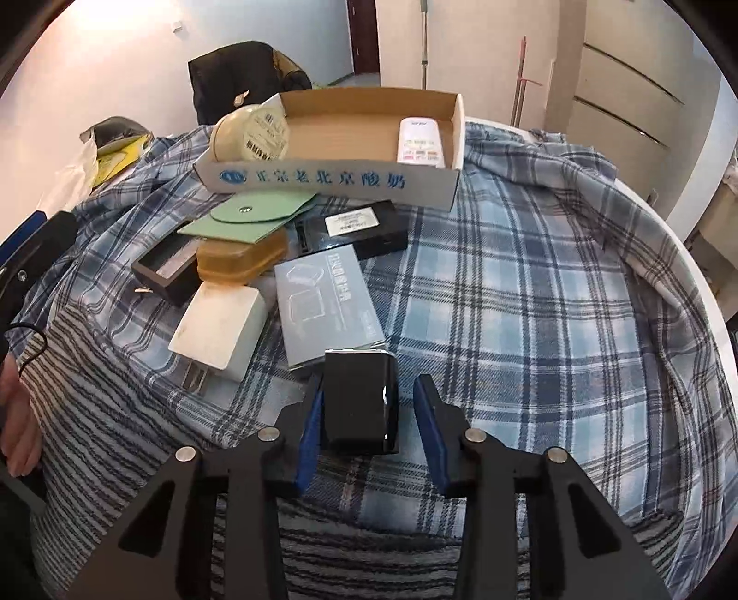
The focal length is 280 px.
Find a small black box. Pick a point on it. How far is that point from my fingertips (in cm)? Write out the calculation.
Where the fingertips would meet: pixel (370, 386), depth ≈ 12.9 cm
Small black box: pixel (375, 228), depth ≈ 17.0 cm
Ahead = object depth − fingertip depth = 17.0 − 12.9 = 4.1 cm
Right of the fingertips ≈ 0.3 cm
Down from the fingertips ≈ -8.6 cm
Straight-line distance = √(ahead² + right² + down²) = √(4.1² + 0.3² + (-8.6)²) = 9.5 cm
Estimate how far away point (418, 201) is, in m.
0.200
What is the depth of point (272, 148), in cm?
22.6
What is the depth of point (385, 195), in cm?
20.3
